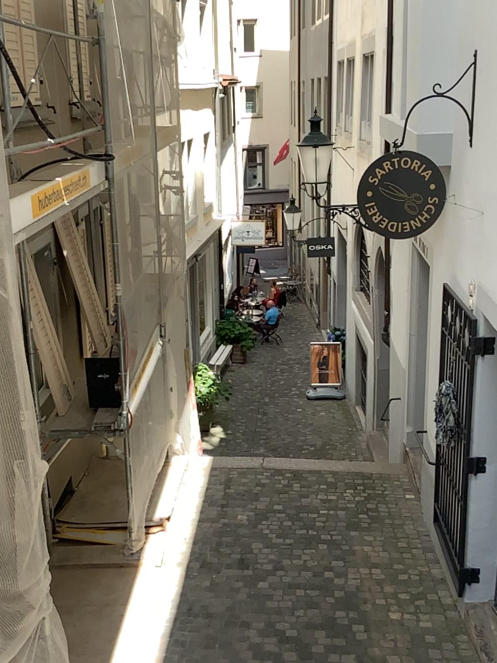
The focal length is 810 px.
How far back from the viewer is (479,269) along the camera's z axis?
4806 mm

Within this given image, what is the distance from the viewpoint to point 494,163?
445 cm

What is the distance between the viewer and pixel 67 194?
4.69m

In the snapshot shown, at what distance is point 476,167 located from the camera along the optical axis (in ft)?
15.9

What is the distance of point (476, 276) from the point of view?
4888 mm

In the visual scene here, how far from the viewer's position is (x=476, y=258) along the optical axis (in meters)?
4.87

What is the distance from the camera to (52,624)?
410 cm
